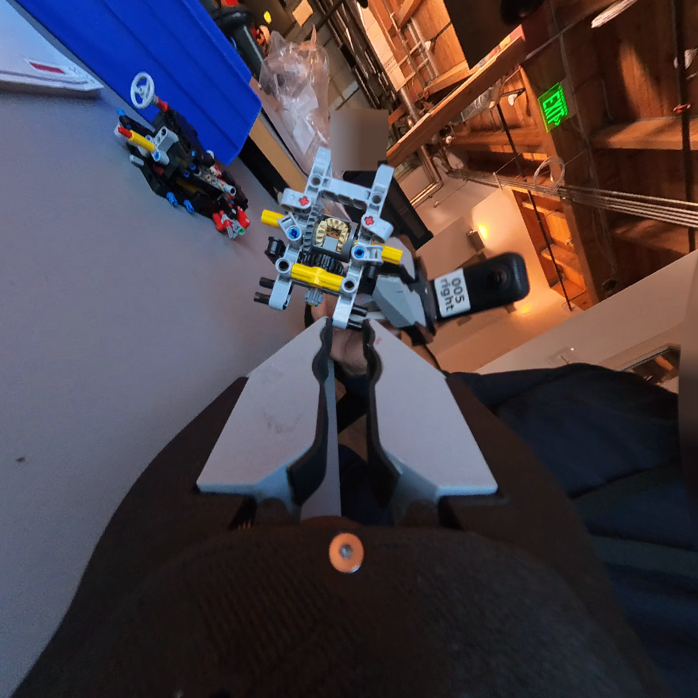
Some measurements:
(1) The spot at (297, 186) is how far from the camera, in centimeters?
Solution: ~53.9 cm
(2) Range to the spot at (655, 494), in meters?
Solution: ~0.224 m
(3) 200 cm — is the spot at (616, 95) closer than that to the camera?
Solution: nope
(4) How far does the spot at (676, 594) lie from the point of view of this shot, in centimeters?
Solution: ~18.6 cm
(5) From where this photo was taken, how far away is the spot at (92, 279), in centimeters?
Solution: ~14.7 cm
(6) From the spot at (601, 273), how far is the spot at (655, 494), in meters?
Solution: ~5.182 m
